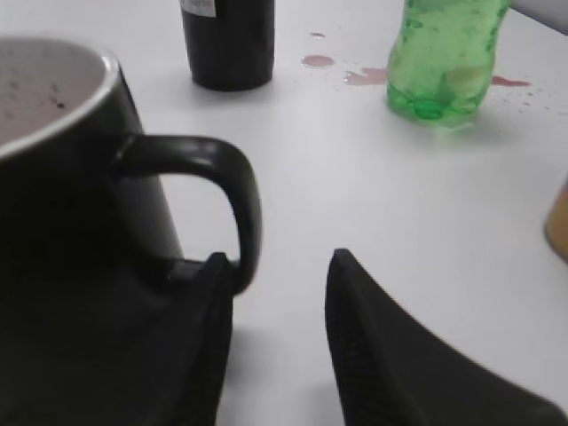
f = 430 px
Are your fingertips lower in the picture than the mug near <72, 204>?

Yes.

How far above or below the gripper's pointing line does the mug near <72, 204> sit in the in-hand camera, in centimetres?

Just 3.4 centimeters up.

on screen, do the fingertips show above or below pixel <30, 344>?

The fingertips appear above pixel <30, 344> in the photo.

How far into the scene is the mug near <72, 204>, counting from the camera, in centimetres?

9.2 centimeters or so.

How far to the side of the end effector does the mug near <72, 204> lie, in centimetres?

Something like 4.4 centimeters left.

